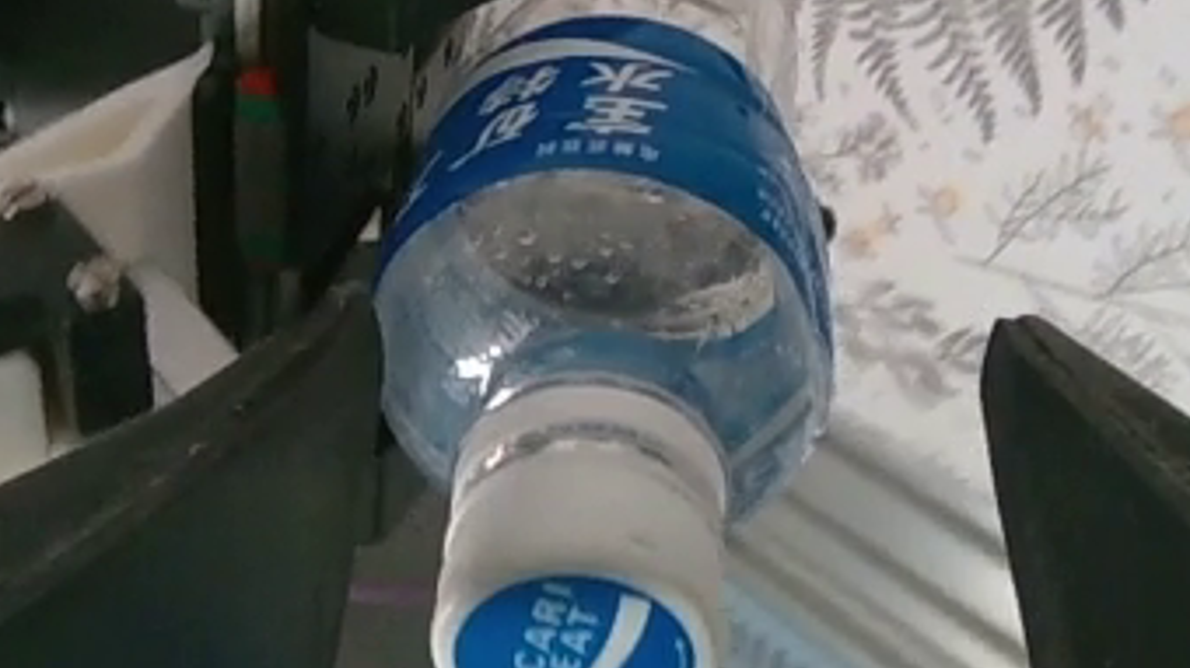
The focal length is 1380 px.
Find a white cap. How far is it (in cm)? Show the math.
Position in the image: (575, 620)
Edges: (442, 570), (722, 570)
Apparent span = 722 − 442 = 280 px
Physical span ≈ 2.9 cm
Distance = focal length × physical span ÷ apparent span = 1380 × 2.9 ÷ 280 = 14.3 cm
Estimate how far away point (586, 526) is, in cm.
13.9
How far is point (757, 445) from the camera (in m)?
0.16
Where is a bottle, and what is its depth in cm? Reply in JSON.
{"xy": [600, 260], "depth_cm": 16.4}
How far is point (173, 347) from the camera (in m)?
0.16
